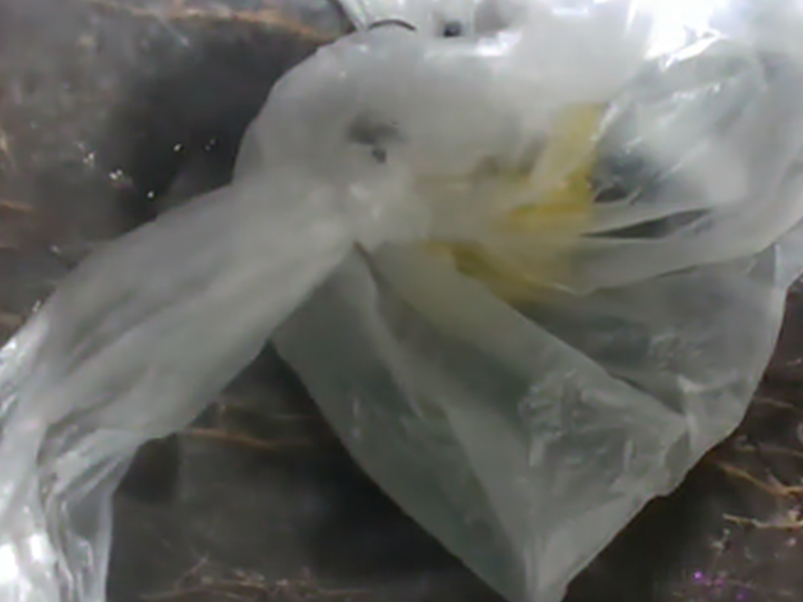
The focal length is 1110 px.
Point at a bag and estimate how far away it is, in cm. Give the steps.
Location: (505, 233)
Endpoints: (24, 329), (791, 279)
Apparent size = √((791 - 24)² + (329 - 279)²) = 769 px
Physical size ≈ 22.7 cm
Distance from the camera = focal length × physical size / apparent size = 1110 × 22.7 / 769 = 32.8 cm
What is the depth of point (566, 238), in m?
0.316
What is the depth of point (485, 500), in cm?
30.6
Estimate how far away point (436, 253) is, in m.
0.309
